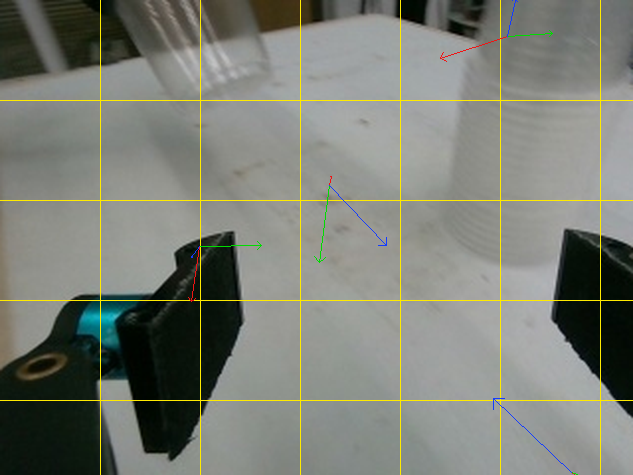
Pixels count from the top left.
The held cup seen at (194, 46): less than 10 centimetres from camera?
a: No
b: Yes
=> a
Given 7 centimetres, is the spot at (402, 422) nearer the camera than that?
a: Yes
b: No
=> b
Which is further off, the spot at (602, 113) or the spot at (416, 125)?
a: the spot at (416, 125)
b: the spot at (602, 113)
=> a
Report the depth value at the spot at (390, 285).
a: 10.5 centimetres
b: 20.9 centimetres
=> b
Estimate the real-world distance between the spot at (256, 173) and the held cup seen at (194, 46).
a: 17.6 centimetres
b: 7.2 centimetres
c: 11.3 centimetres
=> c
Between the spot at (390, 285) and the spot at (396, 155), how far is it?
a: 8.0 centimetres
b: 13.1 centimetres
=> b
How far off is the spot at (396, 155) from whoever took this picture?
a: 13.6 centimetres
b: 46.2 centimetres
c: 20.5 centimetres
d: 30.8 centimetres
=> d
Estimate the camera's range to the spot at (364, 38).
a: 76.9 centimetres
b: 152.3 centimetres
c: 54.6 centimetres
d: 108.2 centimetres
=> c
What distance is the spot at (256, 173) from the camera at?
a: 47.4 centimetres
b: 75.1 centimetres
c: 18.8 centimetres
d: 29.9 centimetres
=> d
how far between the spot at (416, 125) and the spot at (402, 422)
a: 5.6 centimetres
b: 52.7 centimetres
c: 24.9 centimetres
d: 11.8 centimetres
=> c
